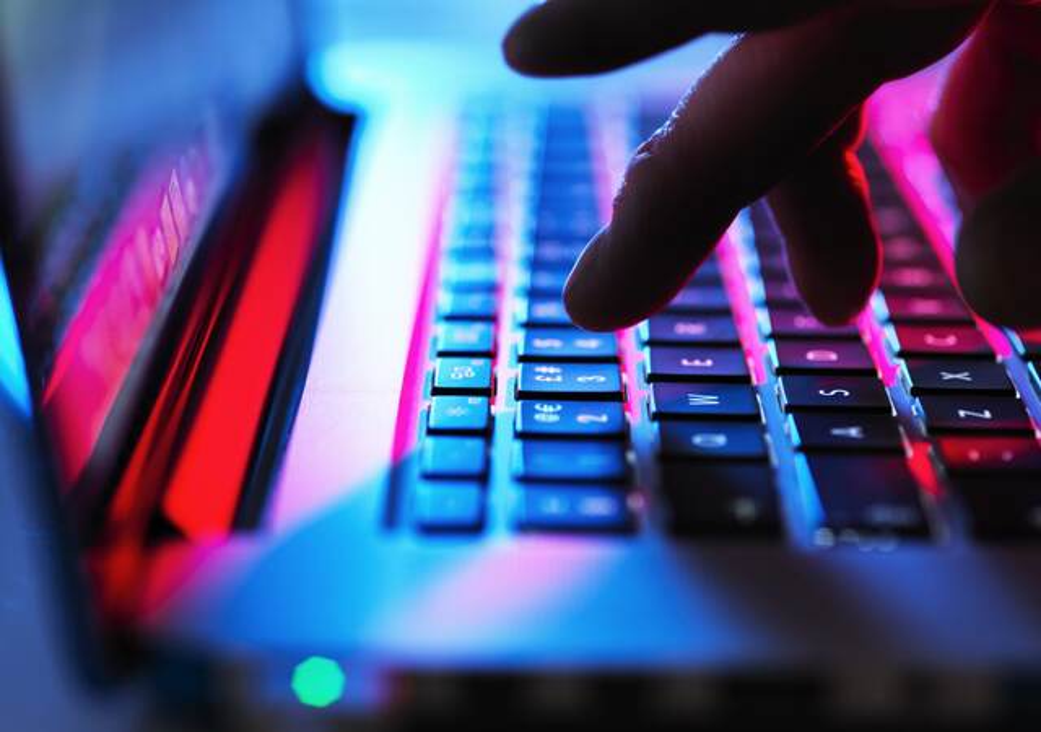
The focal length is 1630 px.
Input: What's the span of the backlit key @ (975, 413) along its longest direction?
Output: ~0.015 m
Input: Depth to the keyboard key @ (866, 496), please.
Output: ~0.216 m
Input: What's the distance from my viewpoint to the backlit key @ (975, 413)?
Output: ~0.233 m
